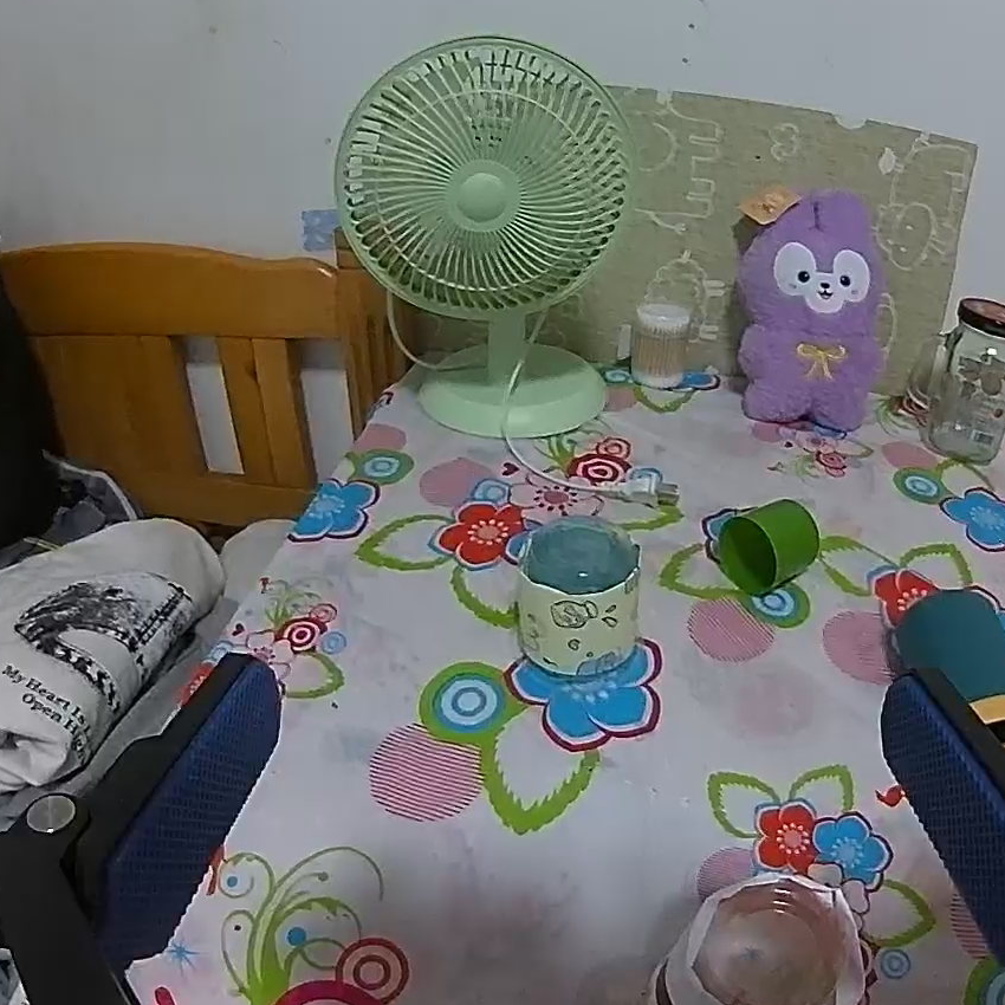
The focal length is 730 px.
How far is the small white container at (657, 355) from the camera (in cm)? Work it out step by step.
True size ~ 8.3 cm
Opposite edges: (656, 387), (664, 303)
Size in the image = sqrt((664 - 656)**2 + (387 - 303)**2) = 84 px
Distance from the camera = focal length * true size / size in the image = 730 * 8.3 / 84 = 72.1 cm
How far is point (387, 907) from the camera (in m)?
0.259
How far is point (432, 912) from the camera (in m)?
0.259
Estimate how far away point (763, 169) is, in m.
0.645
